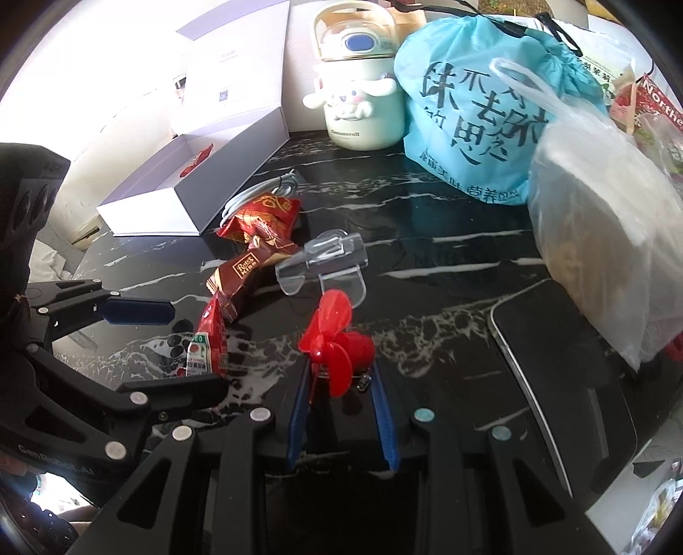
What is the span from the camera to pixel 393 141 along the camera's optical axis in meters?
0.27

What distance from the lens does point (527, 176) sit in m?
0.17

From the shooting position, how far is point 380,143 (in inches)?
10.30

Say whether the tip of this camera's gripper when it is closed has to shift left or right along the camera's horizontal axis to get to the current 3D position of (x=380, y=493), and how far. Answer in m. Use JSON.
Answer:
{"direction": "right", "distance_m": 0.018}

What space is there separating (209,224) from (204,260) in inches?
2.19

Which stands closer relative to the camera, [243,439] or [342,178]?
[243,439]

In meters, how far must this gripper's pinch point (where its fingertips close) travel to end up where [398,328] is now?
0.04

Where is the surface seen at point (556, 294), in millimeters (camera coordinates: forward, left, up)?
(130, -143, 1)

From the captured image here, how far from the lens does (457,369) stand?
126 mm

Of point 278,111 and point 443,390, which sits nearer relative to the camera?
point 443,390

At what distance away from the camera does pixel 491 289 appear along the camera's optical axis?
0.15 metres

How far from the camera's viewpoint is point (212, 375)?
109 mm

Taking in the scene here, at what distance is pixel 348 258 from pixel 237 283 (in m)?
0.07

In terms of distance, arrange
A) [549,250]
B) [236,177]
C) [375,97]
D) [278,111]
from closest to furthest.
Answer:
[549,250] → [375,97] → [236,177] → [278,111]

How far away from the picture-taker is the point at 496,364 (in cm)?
12.3

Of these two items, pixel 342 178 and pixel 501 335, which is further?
pixel 342 178

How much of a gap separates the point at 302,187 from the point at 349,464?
0.24m

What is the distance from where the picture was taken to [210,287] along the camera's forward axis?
0.17 meters

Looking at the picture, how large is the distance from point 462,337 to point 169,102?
0.81 metres

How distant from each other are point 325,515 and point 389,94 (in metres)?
0.32

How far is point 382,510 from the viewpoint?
91 mm

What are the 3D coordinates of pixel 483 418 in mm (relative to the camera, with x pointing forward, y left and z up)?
(108, -73, -62)

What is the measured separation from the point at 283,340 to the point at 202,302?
0.08 m

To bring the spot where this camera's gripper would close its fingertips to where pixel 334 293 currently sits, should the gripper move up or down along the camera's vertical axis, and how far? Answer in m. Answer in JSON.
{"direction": "up", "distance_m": 0.038}

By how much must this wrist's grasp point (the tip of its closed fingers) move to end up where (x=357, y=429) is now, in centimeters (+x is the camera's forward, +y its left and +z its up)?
(-1.2, -0.8, -2.9)

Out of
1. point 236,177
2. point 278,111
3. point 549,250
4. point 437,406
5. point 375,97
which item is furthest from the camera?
point 278,111

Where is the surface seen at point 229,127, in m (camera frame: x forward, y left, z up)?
(0.341, 0.183, 0.278)
